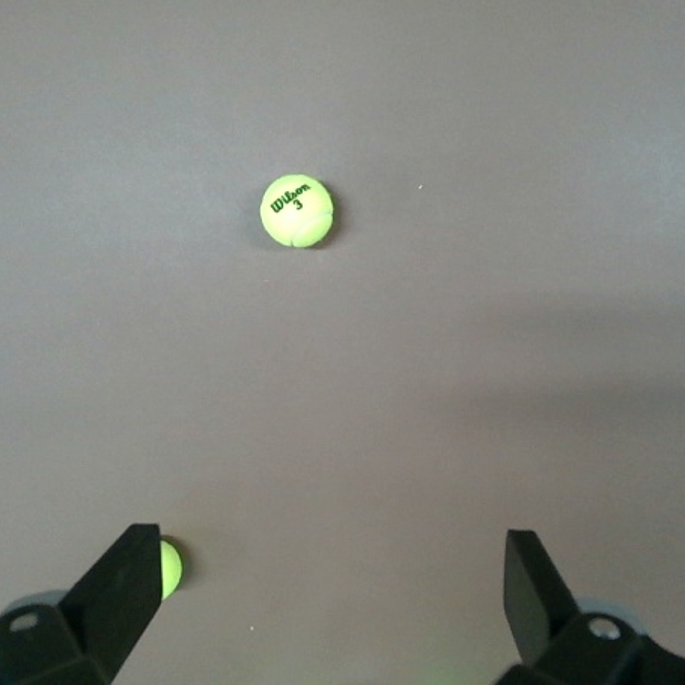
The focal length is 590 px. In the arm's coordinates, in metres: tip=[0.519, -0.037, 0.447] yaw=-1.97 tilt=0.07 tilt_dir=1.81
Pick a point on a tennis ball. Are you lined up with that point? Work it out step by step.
Tennis ball: at (297, 203)
Spot straight below the gripper: (383, 346)
Gap right in the image ≈ -0.076 m
Gap up in the image ≈ 0.142 m
Image right, in the arm's axes = (cos(yaw), sin(yaw)) = (cos(-1.97), sin(-1.97)) = (-0.389, -0.921)
Image up, in the arm's axes = (-sin(yaw), cos(yaw)) = (0.921, -0.389)
Move = gap right × image right + gap up × image up = -0.076 × (-0.389, -0.921) + 0.142 × (0.921, -0.389) = (0.160, 0.015) m
Goal = tip + move = (0.519, -0.037) + (0.160, 0.015) = (0.679, -0.022) m
Distance to move = √(0.160² + 0.015²) = 0.161 m
Lined up (within 0.02 m)? 0.161 ≥ 0.02, so no
